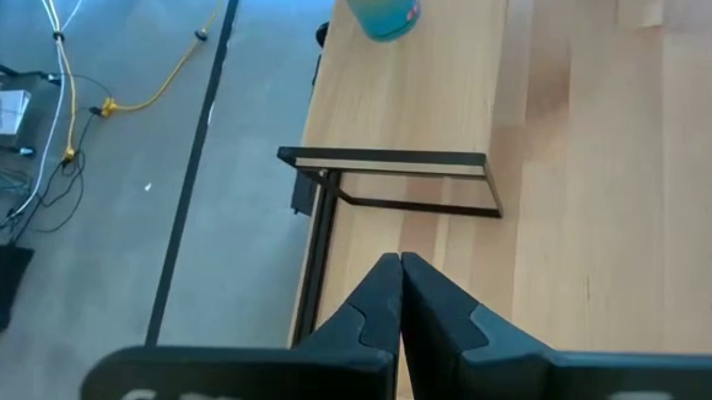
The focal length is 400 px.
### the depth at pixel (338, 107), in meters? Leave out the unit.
0.425

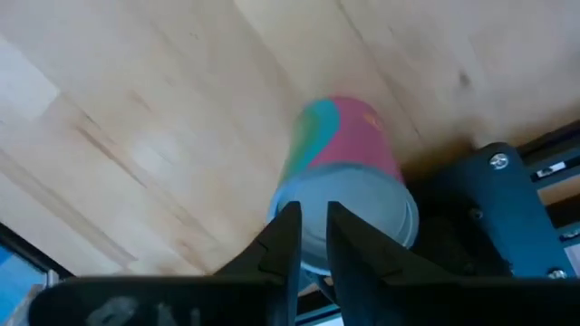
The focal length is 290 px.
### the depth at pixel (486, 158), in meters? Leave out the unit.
0.163

